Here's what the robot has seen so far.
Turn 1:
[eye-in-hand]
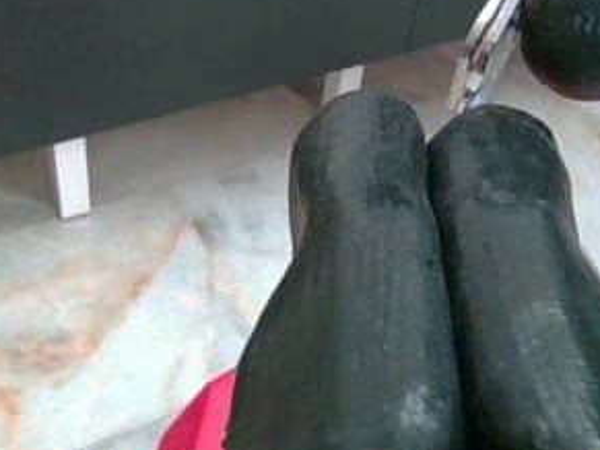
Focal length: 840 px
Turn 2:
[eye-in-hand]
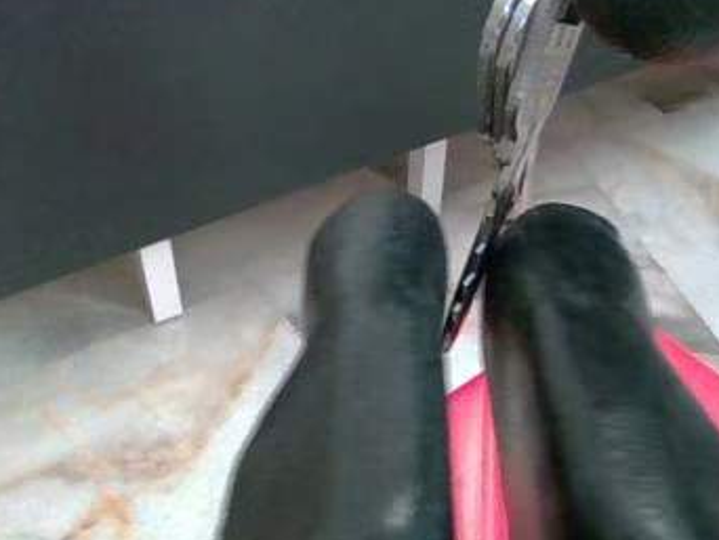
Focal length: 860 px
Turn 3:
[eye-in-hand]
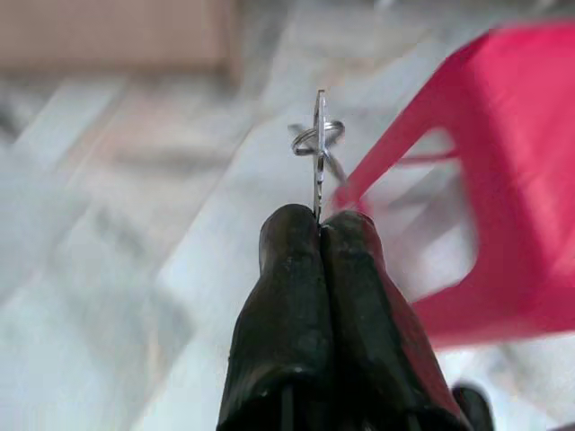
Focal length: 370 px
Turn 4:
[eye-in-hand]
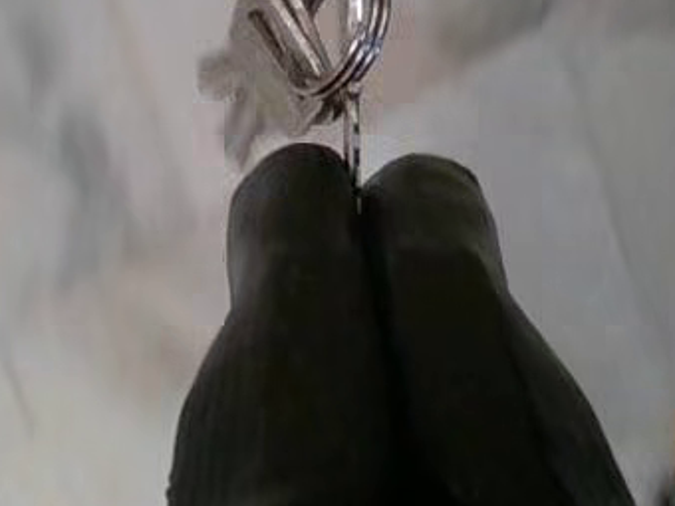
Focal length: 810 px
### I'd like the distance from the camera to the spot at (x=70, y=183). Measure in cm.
66.1 cm.

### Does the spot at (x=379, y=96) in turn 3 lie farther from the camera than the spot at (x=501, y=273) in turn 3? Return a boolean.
True

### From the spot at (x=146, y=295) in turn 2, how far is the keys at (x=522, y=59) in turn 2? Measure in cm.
102.0 cm.

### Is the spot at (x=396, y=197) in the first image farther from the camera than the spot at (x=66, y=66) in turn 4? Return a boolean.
False

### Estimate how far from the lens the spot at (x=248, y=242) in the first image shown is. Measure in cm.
110.4 cm.

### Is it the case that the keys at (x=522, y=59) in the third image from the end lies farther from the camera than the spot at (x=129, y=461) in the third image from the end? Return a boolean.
False

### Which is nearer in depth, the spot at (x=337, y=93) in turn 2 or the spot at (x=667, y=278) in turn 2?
The spot at (x=337, y=93) in turn 2.

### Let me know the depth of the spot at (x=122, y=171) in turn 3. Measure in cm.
76.7 cm.

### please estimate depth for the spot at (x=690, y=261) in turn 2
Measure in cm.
119.1 cm.

